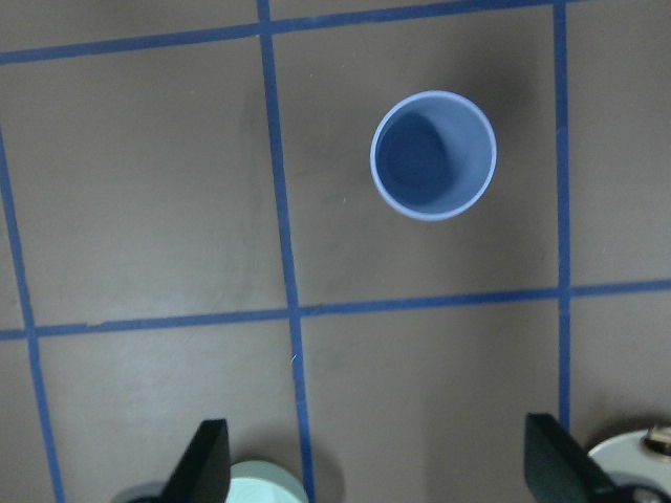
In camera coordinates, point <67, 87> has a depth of 0.41 m.
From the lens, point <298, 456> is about 0.46 m away.
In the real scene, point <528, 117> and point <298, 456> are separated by 0.36 m, point to point.
